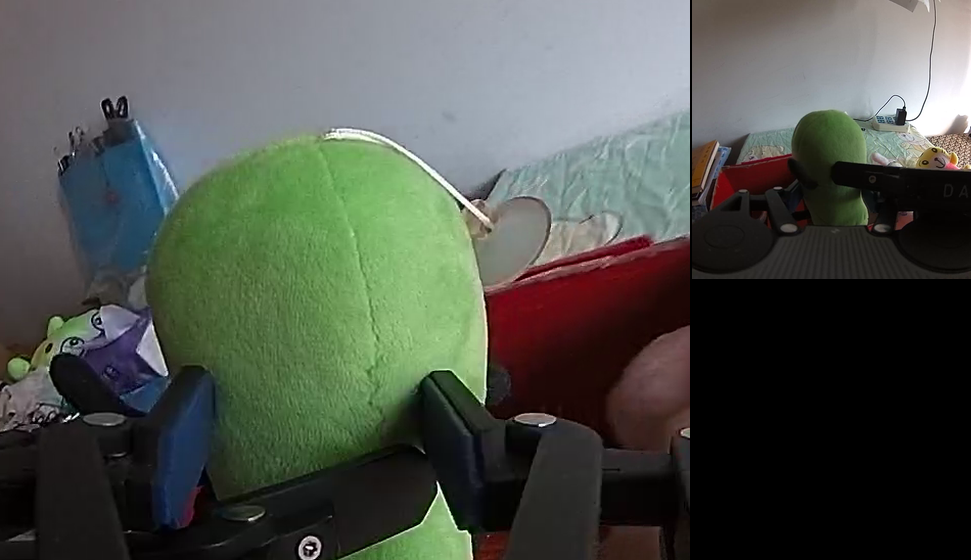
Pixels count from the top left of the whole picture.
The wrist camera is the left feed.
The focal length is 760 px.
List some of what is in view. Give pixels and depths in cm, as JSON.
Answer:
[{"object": "pink plush", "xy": [671, 377], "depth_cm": 24.5}]

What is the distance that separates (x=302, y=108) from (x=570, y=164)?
31.0 centimetres

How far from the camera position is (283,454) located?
5.39 inches

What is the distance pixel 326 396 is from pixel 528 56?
59.8 centimetres

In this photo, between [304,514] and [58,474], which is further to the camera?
[304,514]

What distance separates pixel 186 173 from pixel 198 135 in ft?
0.224

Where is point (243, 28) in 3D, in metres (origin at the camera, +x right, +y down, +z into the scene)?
(-0.111, -0.272, 0.792)

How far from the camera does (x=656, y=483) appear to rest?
0.287 ft

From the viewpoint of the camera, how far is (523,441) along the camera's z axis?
0.099m

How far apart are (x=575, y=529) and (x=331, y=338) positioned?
69mm

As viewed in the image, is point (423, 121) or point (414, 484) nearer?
point (414, 484)

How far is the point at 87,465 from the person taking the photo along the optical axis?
0.274ft

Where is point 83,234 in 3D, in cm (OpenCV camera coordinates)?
(-38.9, -6.3, 109.0)

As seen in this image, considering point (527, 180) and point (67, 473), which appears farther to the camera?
point (527, 180)

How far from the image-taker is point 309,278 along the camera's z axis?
0.446ft

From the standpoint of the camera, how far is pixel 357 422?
0.136 metres

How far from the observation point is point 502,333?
347 millimetres

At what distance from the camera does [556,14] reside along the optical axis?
620mm
